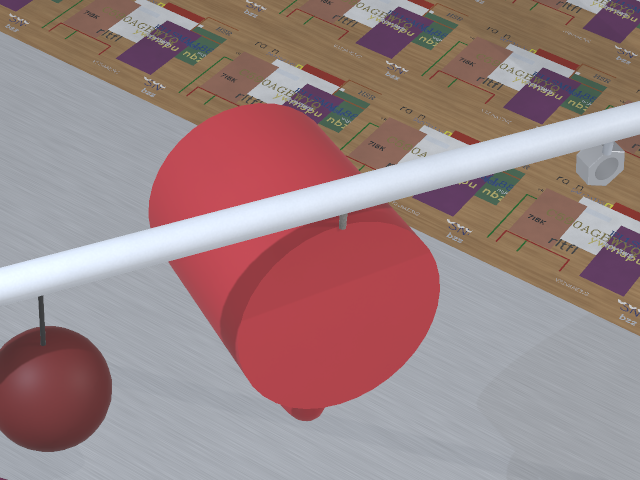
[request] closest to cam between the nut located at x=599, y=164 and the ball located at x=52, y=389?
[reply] The ball
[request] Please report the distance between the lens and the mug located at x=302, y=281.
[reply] 61.5 cm
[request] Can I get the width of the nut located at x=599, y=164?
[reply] 1.8 cm
